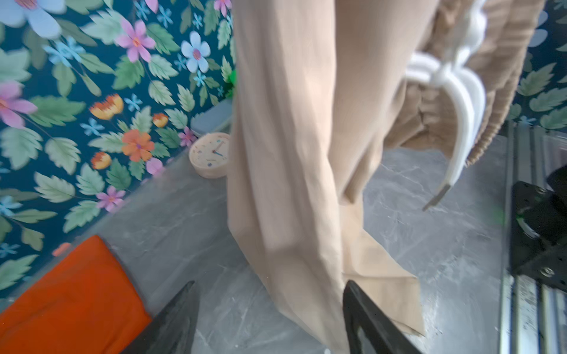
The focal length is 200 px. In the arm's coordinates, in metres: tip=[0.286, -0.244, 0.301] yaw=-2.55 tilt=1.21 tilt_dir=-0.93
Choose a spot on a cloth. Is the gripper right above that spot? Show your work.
Cloth: pixel (79, 312)
Where the gripper would land: (293, 346)
Gap right in the image ≈ -0.353 m
Gap up in the image ≈ 0.046 m
Image right, in the arm's axes = (cos(yaw), sin(yaw)) = (cos(-2.55), sin(-2.55)) = (-0.830, -0.558)
Image up, in the arm's axes = (-sin(yaw), cos(yaw)) = (0.558, -0.830)
Move = gap right × image right + gap up × image up = -0.353 × (-0.830, -0.558) + 0.046 × (0.558, -0.830) = (0.319, 0.159) m
Goal = tip + move = (0.286, -0.244) + (0.319, 0.159) = (0.605, -0.085) m
Distance to move = √(0.319² + 0.159²) = 0.356 m
Lined up (within 0.02 m)? 0.356 ≥ 0.02, so no
